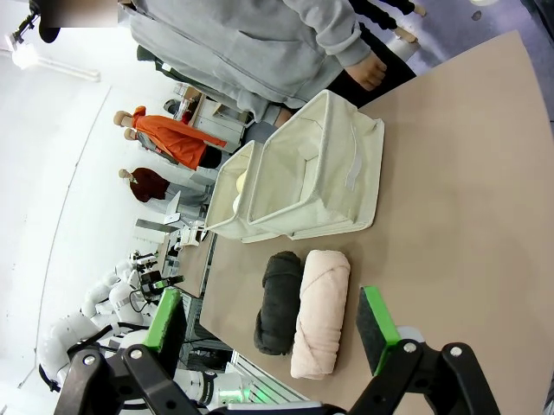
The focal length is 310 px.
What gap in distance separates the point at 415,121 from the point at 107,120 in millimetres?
5224

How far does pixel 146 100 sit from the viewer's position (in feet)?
16.584

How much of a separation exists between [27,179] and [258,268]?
460.3 centimetres

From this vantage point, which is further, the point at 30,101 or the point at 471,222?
the point at 30,101

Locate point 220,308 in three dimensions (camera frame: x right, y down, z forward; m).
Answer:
(-0.198, 0.323, 1.028)

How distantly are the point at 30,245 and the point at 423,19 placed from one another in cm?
511.1

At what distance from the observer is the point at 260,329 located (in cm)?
59.5

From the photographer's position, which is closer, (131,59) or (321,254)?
(321,254)

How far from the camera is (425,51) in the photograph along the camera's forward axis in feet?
5.039

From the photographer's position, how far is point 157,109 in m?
5.132

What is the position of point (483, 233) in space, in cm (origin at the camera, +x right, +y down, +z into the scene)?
(25.0, 2.5, 32.7)

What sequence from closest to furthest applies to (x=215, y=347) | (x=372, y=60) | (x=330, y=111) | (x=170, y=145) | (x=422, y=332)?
(x=422, y=332), (x=330, y=111), (x=372, y=60), (x=215, y=347), (x=170, y=145)

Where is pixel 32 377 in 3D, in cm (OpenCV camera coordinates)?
(-339.8, 226.6, 293.2)

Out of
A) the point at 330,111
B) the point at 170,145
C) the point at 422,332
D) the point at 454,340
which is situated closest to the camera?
the point at 454,340

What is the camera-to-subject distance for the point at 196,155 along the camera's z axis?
2.739m

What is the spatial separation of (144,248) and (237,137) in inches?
87.37

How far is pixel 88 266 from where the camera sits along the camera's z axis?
12.923ft

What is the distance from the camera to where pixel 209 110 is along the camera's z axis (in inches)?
173.96

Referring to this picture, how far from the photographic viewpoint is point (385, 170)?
0.522 m

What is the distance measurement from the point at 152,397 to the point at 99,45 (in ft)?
17.051

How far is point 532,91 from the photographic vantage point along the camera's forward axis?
0.949ft

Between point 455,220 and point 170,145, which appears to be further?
point 170,145

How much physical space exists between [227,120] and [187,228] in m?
2.569
